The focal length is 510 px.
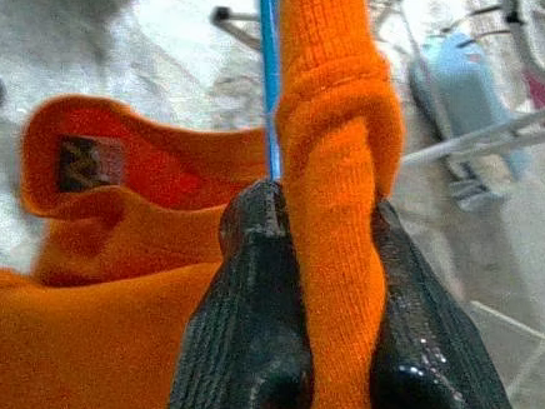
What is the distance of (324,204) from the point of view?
0.063 m

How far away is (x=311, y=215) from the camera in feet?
0.209

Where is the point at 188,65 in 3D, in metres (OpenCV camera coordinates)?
(-0.158, -0.258, 0.941)

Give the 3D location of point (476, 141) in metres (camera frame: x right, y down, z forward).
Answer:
(0.364, -0.113, 0.917)

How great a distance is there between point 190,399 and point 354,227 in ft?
0.088

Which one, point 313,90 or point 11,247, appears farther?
point 11,247

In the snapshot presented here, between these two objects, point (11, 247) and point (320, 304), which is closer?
point (320, 304)

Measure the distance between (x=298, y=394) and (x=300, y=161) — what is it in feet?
0.092

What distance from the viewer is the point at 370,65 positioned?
0.211ft

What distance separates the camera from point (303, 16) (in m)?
0.067

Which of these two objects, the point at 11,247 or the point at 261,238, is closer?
the point at 261,238

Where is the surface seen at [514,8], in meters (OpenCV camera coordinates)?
(0.406, -0.331, 0.854)

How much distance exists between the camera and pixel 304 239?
0.064 m

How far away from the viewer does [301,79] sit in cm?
6.5

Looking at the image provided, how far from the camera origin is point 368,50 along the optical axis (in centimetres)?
6.5

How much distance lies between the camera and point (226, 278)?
66mm

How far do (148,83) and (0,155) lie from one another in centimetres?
27.1

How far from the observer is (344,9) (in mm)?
66
